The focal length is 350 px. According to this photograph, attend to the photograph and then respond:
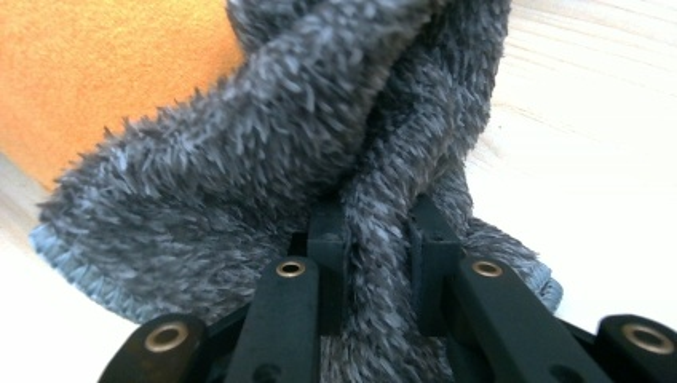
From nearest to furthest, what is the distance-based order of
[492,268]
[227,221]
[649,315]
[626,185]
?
[492,268]
[227,221]
[649,315]
[626,185]

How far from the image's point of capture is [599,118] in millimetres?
154

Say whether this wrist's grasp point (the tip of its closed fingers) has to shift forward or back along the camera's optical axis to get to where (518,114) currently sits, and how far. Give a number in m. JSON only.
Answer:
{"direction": "forward", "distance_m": 0.046}

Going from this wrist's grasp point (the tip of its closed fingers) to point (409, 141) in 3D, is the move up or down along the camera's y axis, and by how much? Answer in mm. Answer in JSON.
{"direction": "up", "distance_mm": 19}

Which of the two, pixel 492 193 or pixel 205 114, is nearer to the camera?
pixel 205 114

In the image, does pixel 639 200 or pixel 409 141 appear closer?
pixel 409 141

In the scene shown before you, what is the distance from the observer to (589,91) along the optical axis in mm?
161

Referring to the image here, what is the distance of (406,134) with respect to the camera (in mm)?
88

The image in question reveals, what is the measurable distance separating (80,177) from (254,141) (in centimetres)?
4.8

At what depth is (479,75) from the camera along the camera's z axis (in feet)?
0.311

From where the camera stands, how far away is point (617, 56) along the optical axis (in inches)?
6.67

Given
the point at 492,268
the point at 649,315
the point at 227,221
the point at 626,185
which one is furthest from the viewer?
the point at 626,185

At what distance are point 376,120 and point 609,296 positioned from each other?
10.6 centimetres

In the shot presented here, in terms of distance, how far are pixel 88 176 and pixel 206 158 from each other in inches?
1.27

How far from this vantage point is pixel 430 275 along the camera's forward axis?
76 millimetres

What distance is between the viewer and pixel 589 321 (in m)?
0.110

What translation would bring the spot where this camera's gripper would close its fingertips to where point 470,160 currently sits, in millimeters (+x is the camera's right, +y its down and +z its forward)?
(49, -20, 38)

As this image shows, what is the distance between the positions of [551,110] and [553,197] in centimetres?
4.5

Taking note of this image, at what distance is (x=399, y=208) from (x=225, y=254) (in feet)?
0.158

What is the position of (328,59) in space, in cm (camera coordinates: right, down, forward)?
(-0.2, -2.9, 7.7)

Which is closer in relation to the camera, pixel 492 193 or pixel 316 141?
pixel 316 141

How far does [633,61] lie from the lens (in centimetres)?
16.7

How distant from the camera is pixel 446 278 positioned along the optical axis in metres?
0.075

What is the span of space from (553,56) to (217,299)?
0.617 feet

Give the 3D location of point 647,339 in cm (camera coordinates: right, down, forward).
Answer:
(4.9, 2.4, 5.5)

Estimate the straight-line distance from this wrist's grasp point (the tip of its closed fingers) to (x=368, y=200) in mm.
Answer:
27

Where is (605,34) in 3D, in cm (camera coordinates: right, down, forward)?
(13.8, -8.1, 17.7)
